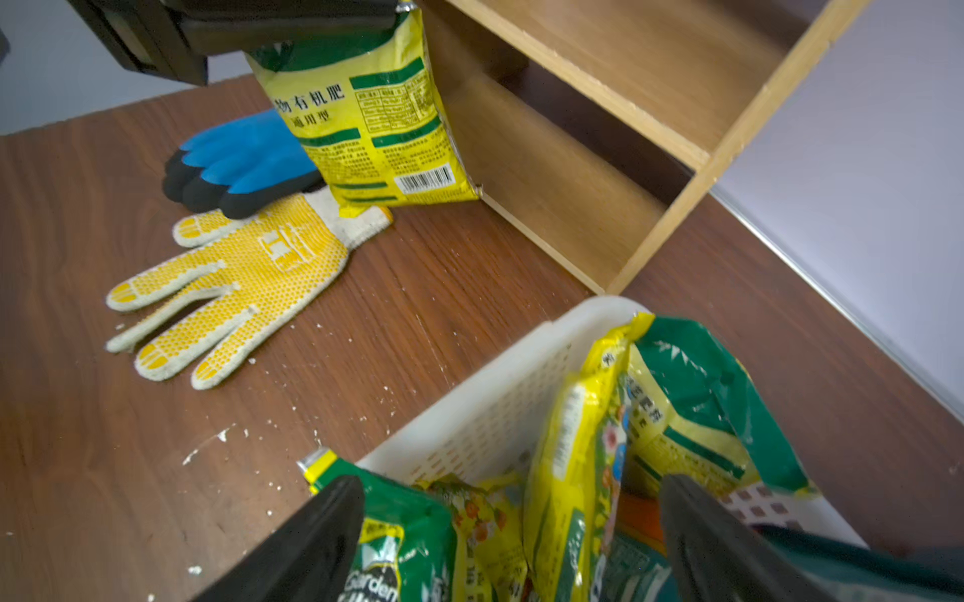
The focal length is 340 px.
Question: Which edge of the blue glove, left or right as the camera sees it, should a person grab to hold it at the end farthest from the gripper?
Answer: left

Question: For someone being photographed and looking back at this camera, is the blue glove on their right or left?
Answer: right

